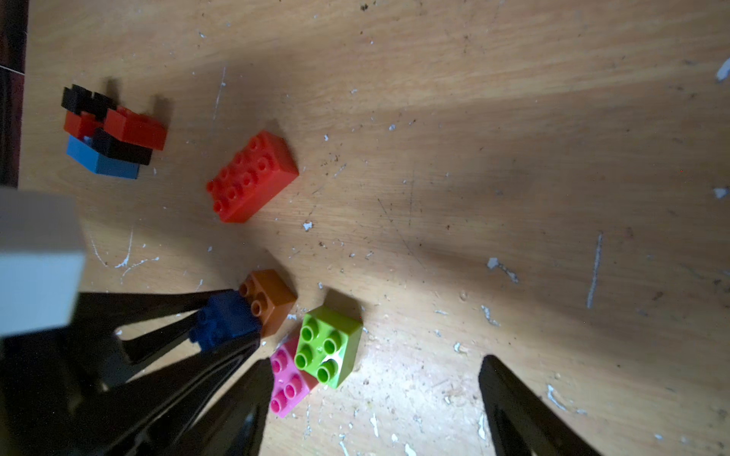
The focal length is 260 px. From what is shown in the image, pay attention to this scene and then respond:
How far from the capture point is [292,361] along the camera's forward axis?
158 millimetres

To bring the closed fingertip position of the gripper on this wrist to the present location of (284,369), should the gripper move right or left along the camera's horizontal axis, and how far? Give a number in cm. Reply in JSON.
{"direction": "left", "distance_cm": 5.2}

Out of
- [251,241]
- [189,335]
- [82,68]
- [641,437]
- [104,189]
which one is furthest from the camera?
[82,68]

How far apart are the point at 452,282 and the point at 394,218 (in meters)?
0.05

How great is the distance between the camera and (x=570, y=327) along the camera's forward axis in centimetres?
11.9

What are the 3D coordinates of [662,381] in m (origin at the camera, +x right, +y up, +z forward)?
(0.123, -0.060, 0.106)

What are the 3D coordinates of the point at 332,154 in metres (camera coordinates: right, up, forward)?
(-0.024, 0.045, 0.171)

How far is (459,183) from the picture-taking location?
139mm

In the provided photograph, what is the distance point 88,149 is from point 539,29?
0.37 m

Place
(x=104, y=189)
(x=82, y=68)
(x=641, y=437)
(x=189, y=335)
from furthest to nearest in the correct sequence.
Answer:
(x=82, y=68) > (x=104, y=189) > (x=189, y=335) > (x=641, y=437)

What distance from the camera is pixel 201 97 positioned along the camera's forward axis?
22.6 centimetres

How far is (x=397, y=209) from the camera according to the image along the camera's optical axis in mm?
153

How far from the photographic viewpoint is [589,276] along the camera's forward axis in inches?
4.59

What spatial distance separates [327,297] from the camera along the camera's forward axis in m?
0.17

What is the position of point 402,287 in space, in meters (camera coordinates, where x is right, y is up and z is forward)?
(0.021, -0.034, 0.151)

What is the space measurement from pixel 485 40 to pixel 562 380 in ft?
0.54

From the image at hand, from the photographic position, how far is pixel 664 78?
0.11 m

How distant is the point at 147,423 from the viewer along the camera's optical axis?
0.10 metres

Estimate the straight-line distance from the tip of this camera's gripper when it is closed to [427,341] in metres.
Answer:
0.06

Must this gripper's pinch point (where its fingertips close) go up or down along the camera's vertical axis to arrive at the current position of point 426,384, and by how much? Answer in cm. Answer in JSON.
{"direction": "down", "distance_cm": 3.3}

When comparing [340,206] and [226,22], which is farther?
[226,22]

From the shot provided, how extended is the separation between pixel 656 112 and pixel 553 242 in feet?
0.21

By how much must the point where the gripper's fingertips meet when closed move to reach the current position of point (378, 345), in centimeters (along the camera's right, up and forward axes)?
(0.6, -1.7, 6.1)

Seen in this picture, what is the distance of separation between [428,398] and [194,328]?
0.496 ft

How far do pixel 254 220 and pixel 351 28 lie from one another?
144 millimetres

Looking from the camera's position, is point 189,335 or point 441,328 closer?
point 441,328
